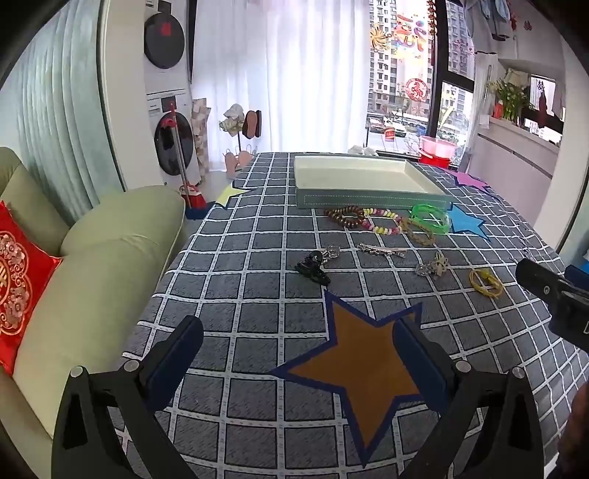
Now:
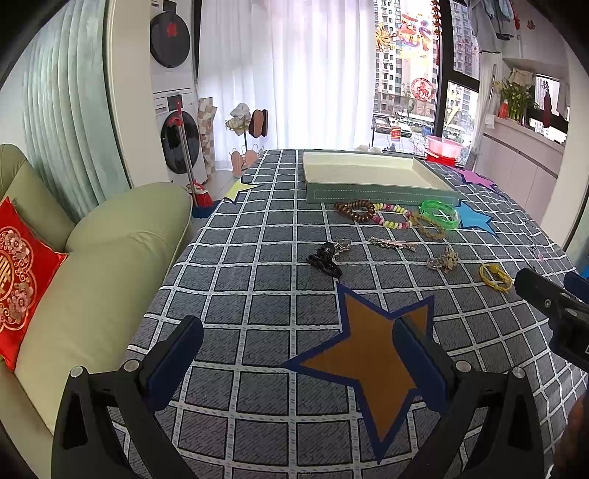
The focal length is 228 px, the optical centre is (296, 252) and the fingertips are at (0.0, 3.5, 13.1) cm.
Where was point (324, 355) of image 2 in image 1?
[311, 363]
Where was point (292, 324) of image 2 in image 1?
[280, 332]
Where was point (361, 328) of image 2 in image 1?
[347, 336]
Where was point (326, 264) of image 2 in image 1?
[314, 272]
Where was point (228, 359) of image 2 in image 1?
[218, 366]
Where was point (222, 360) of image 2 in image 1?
[212, 367]
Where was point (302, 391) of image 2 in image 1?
[289, 398]
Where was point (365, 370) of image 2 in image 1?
[351, 378]
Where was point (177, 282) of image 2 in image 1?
[169, 290]
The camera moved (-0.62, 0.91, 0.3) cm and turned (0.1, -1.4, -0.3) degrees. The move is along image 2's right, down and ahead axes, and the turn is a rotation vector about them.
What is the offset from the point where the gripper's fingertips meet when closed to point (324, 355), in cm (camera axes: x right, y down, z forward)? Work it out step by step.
In image 1: (311, 363)
Lens distortion: small
Corrected for the turn = (311, 363) rotated by (-0.1, 1.4, 0.3) degrees = (316, 364)
Shift in y = 364 - 355 = 9 px, too small to triangulate
Depth ~ 16.5 cm
Right of the camera ~ 2.2 cm
Down from the camera ~ 8.1 cm
From the fingertips = (right, down, depth) - fingertips = (2.2, 8.1, 16.5) - (0.0, 3.5, 13.1) = (2.2, 4.6, 3.4) cm
Would closing now pinch that exact spot? no
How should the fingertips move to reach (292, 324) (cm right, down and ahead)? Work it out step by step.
In image 1: (280, 332)
Lens distortion: small
Corrected for the turn = (280, 332) rotated by (-0.1, 1.4, 0.3) degrees = (285, 332)
Shift in y = 332 - 324 = 8 px, too small to triangulate
Depth ~ 18.9 cm
Right of the camera ~ -0.3 cm
Down from the camera ~ 6.2 cm
From the fingertips = (right, down, depth) - fingertips = (-0.3, 6.2, 18.9) - (0.0, 3.5, 13.1) = (-0.3, 2.7, 5.8) cm
Would closing now pinch that exact spot? no
